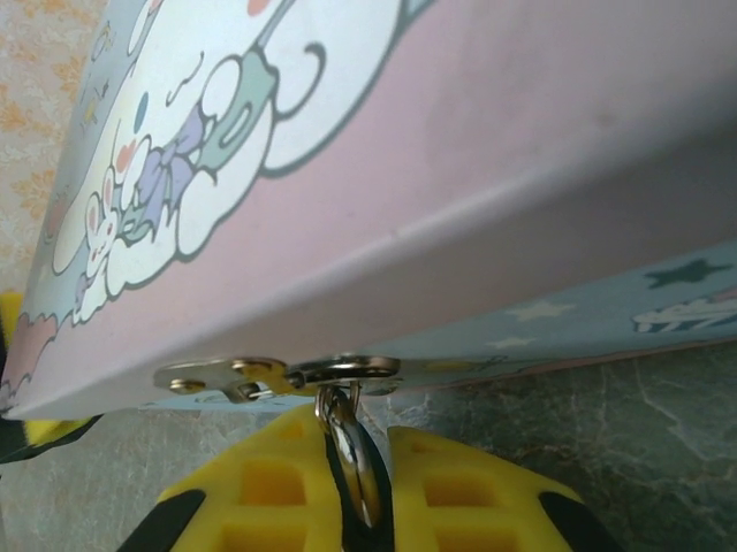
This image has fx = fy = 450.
Q1. I need the image direction: is the tin located at (461, 173) up or down from the padlock located at (357, 460) in this shot?
A1. up

Q2. When the tin located at (461, 173) is the comparison point, does the padlock located at (357, 460) sit farther from the camera or closer to it?
A2. farther

